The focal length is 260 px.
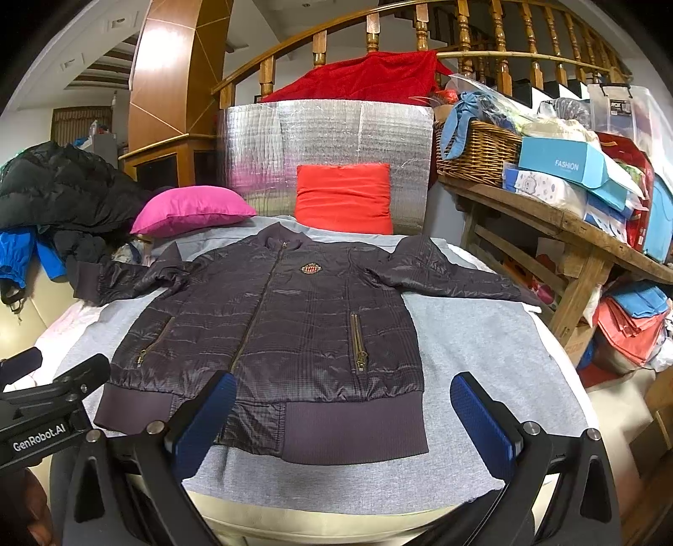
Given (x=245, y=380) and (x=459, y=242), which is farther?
(x=459, y=242)

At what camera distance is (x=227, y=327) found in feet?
1.331

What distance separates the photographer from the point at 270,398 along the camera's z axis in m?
0.290

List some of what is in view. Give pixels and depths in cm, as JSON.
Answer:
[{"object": "wooden table", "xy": [547, 218], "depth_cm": 42.6}, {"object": "dark quilted zip jacket", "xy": [286, 327], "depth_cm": 41.2}, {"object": "wicker basket", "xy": [480, 151], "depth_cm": 64.9}, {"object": "grey cloth", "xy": [471, 336], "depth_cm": 41.3}]

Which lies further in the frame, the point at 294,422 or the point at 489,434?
the point at 294,422

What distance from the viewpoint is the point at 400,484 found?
0.208 m

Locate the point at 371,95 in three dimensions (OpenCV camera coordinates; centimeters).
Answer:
(14.9, -92.5, 95.1)

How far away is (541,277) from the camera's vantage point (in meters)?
0.683

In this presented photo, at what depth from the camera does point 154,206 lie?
0.612 m

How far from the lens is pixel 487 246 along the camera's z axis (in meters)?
1.162

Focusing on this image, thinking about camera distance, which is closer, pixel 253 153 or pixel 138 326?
pixel 138 326

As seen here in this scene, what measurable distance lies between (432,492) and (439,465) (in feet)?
0.112

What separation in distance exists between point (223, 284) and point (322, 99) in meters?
1.000

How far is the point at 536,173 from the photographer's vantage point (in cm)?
47.4

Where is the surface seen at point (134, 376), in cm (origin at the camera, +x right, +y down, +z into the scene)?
(-30.9, 12.5, 28.5)

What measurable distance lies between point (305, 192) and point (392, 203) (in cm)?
41.6

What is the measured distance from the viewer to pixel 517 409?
10.82 inches

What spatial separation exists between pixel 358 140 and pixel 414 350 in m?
1.034
